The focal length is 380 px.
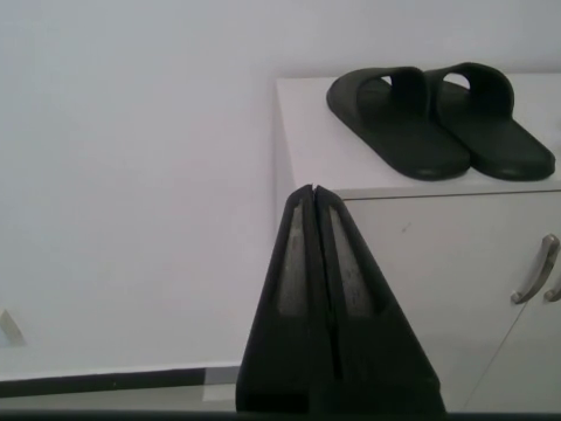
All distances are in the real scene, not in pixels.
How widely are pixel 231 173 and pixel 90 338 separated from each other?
55.6cm

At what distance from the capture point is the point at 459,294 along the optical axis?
430 mm

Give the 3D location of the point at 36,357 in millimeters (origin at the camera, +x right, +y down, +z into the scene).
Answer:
(-591, 355, 897)

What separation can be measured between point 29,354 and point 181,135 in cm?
69.6

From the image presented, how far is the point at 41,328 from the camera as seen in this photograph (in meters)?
0.838

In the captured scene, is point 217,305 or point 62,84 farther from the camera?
point 217,305

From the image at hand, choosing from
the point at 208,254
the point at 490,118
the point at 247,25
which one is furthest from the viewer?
the point at 208,254

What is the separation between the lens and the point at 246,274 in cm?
80.0

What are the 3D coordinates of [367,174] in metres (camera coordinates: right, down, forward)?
(0.077, -0.032, 0.341)

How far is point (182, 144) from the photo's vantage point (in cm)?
62.7

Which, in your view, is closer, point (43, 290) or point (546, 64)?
point (546, 64)

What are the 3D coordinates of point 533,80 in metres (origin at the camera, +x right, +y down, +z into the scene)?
(0.391, -0.202, 0.580)

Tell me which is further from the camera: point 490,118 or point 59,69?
point 59,69

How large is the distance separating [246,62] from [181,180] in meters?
0.229

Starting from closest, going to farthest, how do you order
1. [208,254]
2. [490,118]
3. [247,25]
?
[490,118] → [247,25] → [208,254]

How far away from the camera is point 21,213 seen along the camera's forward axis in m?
0.664

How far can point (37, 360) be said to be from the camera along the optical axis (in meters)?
0.905

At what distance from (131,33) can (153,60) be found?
0.044 m

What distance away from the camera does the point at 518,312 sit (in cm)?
46.8

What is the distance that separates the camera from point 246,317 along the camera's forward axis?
857mm

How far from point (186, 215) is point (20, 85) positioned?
321mm

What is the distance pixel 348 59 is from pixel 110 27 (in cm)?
34.9

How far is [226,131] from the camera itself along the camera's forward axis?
2.044 ft
